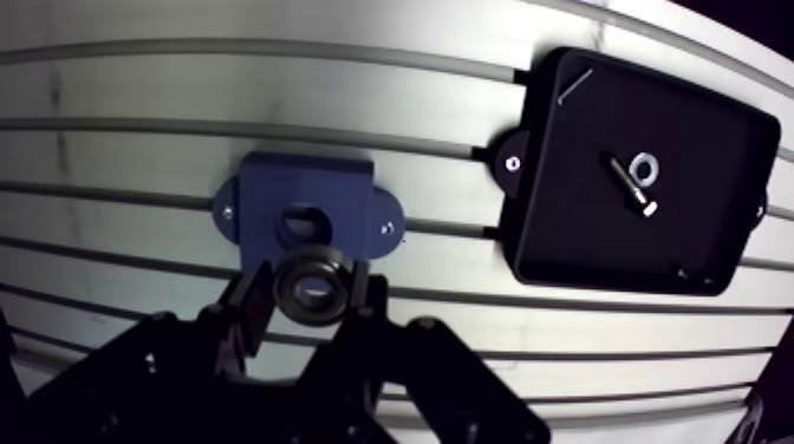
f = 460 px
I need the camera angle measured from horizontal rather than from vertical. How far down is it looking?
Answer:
66°.
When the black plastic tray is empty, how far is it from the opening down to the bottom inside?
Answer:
0.7 inches.
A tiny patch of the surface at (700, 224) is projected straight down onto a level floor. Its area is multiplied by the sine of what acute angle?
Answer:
90°.
